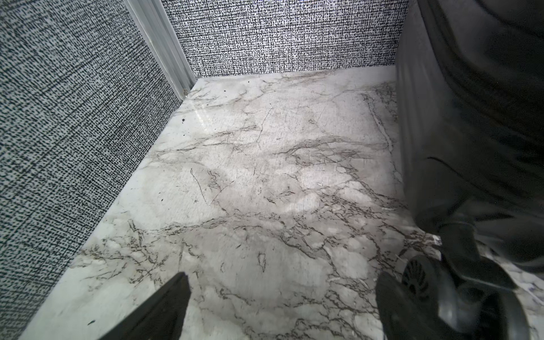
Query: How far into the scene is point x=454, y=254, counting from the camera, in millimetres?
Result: 111
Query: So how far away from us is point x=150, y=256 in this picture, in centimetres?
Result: 19.0
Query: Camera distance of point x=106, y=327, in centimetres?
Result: 15.8
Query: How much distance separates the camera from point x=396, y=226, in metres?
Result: 0.178
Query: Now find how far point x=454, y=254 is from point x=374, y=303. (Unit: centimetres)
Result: 7.4
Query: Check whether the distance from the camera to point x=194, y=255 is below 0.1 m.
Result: No
